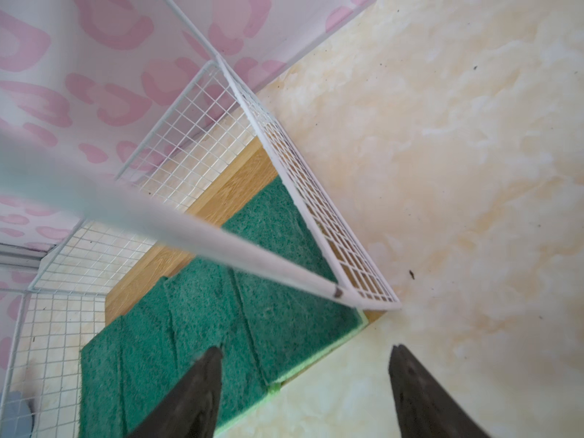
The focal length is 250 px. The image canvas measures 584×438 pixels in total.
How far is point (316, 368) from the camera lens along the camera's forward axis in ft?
0.543

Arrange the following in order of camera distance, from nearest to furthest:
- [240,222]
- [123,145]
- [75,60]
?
[240,222]
[75,60]
[123,145]

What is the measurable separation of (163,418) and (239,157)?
233 mm

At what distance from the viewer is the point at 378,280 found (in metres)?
0.154

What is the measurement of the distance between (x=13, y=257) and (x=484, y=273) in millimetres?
786

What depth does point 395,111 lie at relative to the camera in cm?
18.8

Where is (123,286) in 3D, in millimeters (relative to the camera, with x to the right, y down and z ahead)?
(-203, 77, 308)

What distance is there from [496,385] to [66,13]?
422 mm

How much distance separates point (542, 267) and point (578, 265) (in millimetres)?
13

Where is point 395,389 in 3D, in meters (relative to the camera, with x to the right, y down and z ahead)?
(0.038, 0.058, 0.088)

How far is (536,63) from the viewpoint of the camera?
0.145 m

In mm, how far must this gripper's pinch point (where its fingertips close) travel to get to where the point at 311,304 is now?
51

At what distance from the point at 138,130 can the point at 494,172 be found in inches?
15.95

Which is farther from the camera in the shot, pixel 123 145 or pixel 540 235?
pixel 123 145

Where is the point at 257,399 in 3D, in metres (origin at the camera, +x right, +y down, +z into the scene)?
(-0.020, 0.099, 0.145)

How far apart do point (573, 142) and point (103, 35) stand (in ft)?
1.282

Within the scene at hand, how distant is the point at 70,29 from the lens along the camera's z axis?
25.0 centimetres

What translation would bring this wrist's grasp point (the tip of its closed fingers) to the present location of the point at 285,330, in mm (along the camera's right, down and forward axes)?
(-9, 12, 55)

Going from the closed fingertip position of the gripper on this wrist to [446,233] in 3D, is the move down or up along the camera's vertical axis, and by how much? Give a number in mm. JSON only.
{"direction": "up", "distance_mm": 43}

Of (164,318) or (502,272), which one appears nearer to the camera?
(502,272)

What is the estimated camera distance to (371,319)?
0.477ft

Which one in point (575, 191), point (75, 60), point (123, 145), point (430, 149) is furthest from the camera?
point (123, 145)

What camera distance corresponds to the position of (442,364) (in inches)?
5.11

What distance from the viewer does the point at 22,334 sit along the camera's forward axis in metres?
0.459

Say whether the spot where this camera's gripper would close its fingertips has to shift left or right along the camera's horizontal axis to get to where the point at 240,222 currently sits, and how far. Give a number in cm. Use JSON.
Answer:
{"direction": "left", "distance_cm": 4.6}

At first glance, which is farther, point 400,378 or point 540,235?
point 540,235

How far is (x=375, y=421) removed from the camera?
13.9 centimetres
